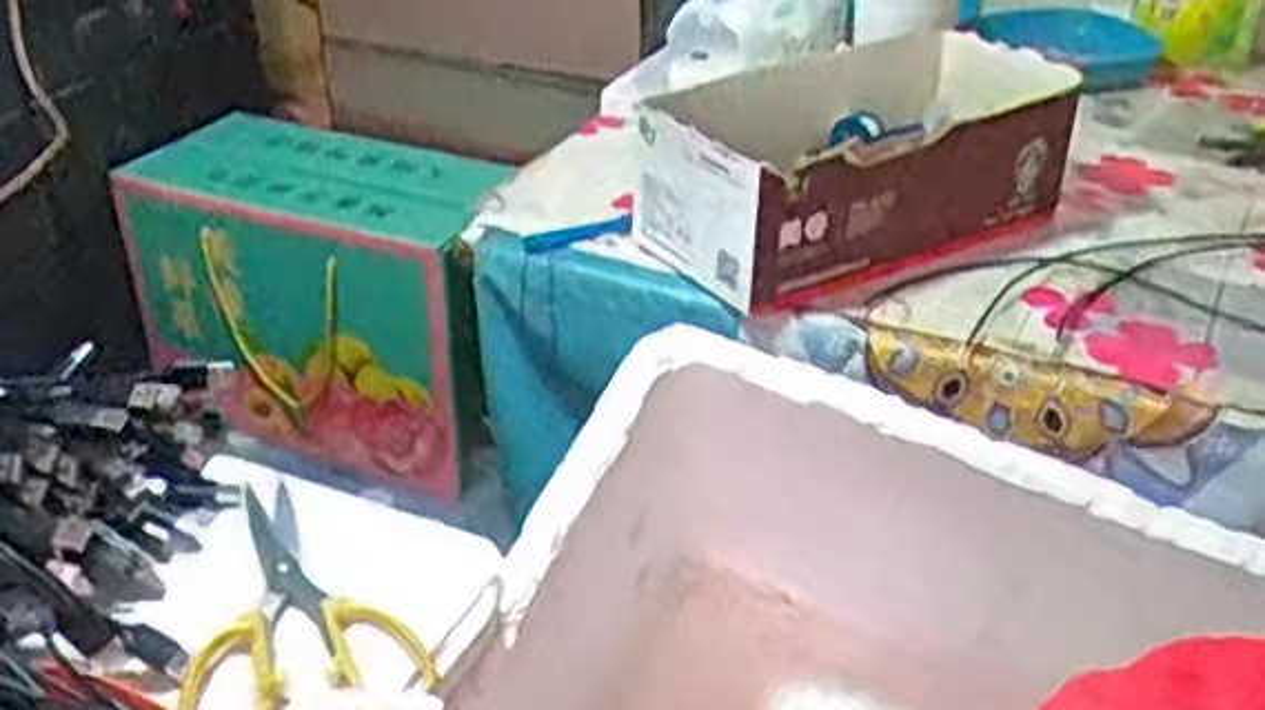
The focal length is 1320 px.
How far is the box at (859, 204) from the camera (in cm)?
83.0
